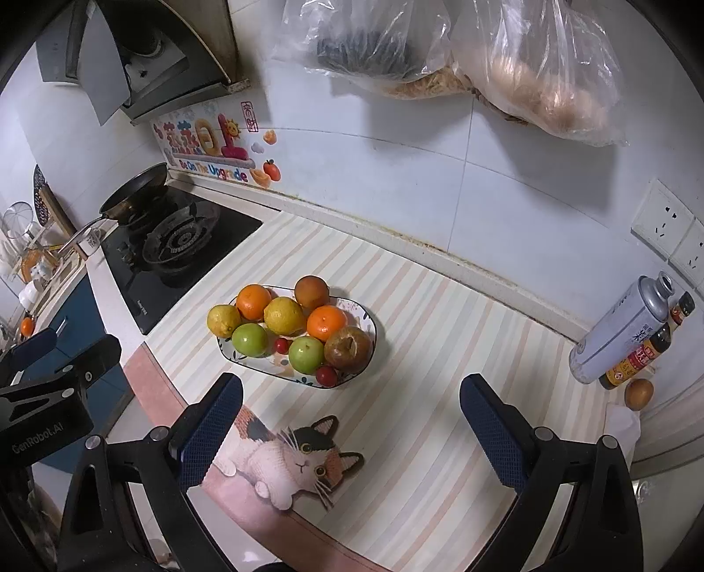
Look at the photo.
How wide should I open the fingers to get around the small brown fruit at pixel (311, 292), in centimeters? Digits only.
5.3
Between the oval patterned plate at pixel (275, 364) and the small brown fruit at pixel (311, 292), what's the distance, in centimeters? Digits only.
12.8
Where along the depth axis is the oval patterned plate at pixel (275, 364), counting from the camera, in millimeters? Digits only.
413
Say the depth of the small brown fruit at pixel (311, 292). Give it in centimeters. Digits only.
41.6
